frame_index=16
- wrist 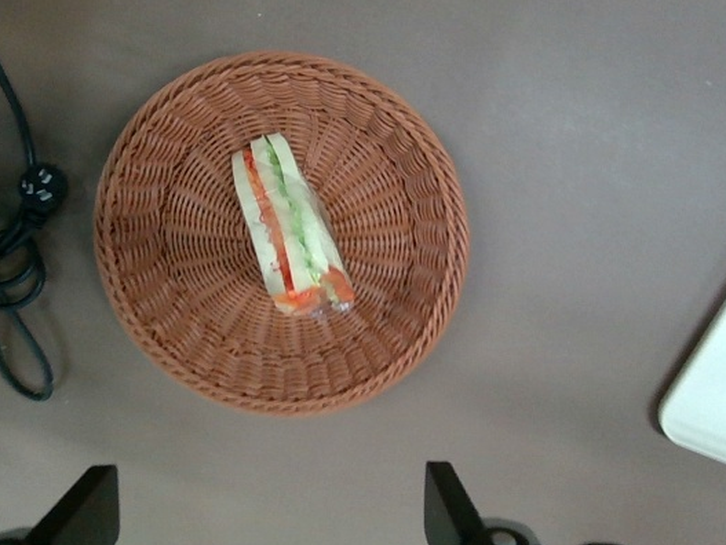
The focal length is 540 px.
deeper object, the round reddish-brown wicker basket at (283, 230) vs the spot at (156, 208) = spot at (156, 208)
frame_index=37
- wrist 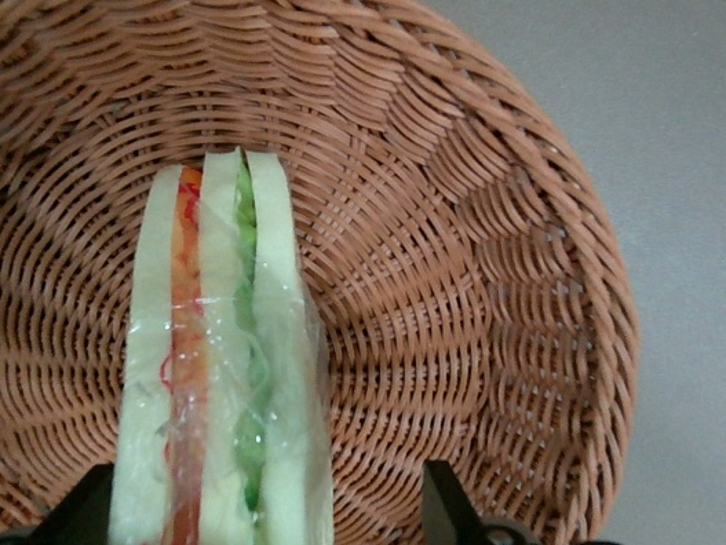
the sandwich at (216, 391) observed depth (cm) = 13.2
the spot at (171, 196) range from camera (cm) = 17.3
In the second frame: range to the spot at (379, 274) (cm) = 20.7
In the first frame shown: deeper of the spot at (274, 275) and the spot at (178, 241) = spot at (178, 241)
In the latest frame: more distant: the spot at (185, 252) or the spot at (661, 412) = spot at (661, 412)
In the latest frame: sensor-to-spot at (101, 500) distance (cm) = 12.9
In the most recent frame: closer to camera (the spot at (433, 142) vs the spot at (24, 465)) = spot at (433, 142)
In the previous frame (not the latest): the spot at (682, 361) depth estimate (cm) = 50.9
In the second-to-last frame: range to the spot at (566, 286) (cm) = 48.7
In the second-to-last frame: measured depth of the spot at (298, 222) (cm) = 36.6
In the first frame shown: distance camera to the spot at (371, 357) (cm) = 46.4
